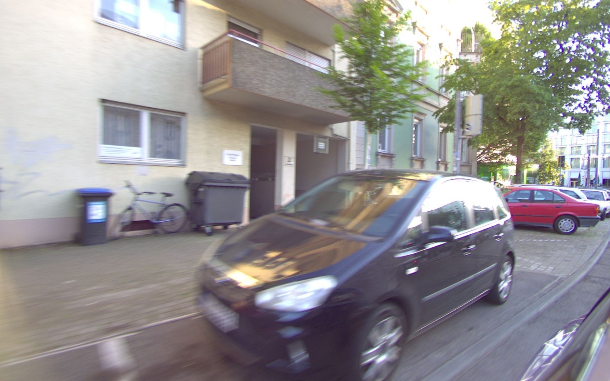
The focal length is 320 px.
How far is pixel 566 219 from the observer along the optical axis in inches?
388

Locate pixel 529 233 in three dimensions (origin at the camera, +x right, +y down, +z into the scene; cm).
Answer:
(665, 132, 918)

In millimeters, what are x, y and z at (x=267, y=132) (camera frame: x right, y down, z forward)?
(-1539, -2353, 14277)

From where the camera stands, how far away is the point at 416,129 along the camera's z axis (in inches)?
691

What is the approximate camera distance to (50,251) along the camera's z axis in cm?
537

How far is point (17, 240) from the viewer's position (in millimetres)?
5697

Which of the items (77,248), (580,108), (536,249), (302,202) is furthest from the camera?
(580,108)

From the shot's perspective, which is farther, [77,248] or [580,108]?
[580,108]

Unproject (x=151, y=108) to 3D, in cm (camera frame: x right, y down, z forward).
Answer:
(-348, -176, 735)

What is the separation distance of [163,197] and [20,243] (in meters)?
2.59

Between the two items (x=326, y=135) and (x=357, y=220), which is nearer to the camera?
(x=357, y=220)

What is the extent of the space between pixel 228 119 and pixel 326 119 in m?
3.75

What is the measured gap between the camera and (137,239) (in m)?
6.45

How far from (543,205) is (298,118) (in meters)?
8.27

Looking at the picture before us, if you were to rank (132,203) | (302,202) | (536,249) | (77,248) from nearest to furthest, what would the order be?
1. (302,202)
2. (77,248)
3. (132,203)
4. (536,249)

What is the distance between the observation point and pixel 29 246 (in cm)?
570

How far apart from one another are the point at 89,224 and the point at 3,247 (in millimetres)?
1349

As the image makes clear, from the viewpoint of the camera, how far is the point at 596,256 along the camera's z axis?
6.59 meters

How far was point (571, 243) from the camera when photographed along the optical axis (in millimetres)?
8001

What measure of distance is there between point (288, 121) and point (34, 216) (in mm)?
6783

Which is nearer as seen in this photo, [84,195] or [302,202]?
[302,202]

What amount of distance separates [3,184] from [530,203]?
44.0 feet

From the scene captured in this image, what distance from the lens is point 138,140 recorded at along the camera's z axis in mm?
7385
